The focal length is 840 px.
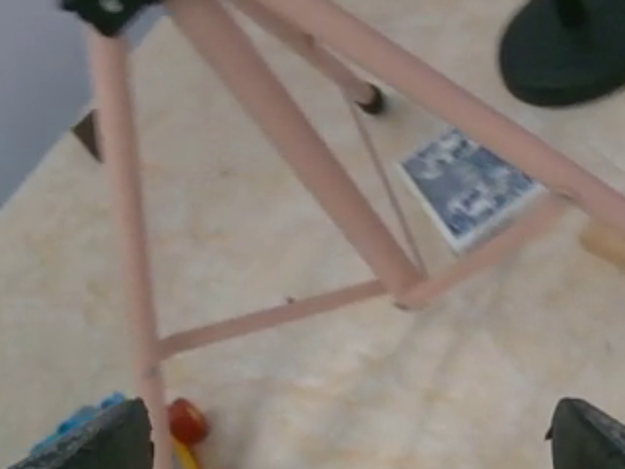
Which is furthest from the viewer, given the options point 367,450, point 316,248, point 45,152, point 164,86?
point 45,152

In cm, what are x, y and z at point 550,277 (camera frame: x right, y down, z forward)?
(12.9, 2.3, 44.7)

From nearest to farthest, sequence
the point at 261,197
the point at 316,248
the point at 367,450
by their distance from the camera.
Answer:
1. the point at 367,450
2. the point at 316,248
3. the point at 261,197

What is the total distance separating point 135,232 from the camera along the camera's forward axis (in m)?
0.332

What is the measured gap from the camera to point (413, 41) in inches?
24.94

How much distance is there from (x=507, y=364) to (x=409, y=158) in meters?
0.161

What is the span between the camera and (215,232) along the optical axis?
2.021ft

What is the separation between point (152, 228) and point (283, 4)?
392 millimetres

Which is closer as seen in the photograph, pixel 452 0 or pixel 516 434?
pixel 516 434

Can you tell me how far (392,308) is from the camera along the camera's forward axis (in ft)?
1.606

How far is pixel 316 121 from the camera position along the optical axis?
635 millimetres

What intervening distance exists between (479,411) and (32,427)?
0.328 meters

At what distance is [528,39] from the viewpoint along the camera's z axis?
1.791ft

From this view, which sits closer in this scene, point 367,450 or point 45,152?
point 367,450

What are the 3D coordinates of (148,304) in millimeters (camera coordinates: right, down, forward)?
(-66, 29, 351)

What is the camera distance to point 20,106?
2.781 ft

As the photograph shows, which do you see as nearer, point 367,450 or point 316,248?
point 367,450

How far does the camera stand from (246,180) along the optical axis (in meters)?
0.633

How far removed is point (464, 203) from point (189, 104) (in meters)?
0.329

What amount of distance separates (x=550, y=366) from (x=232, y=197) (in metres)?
0.293

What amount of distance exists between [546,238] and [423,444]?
13.5 centimetres

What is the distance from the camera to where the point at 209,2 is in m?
0.296

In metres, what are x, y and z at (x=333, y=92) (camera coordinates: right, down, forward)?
(0.018, -0.106, 0.646)
